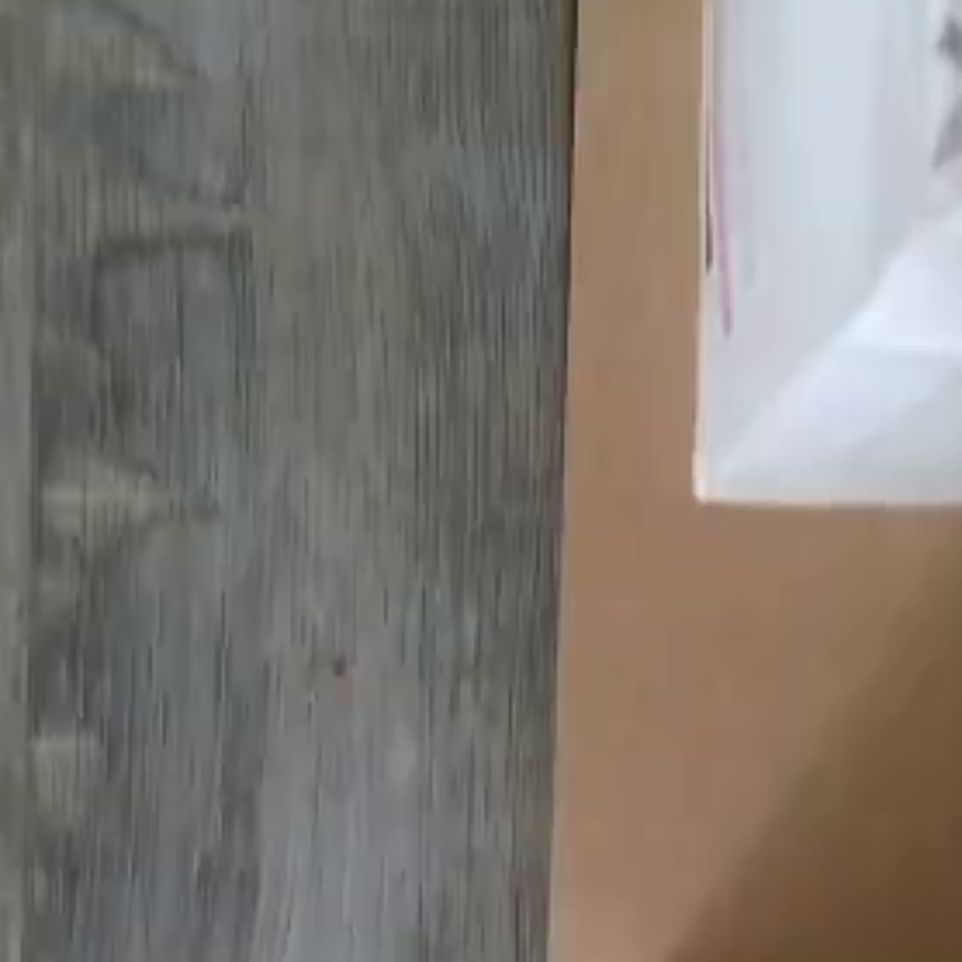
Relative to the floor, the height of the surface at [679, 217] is 7.3 cm.
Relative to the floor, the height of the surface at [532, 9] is 0.0 cm.
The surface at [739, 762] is 7.1 cm above the floor.
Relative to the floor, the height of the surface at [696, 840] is 7.1 cm.
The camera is 37.4 cm above the floor.
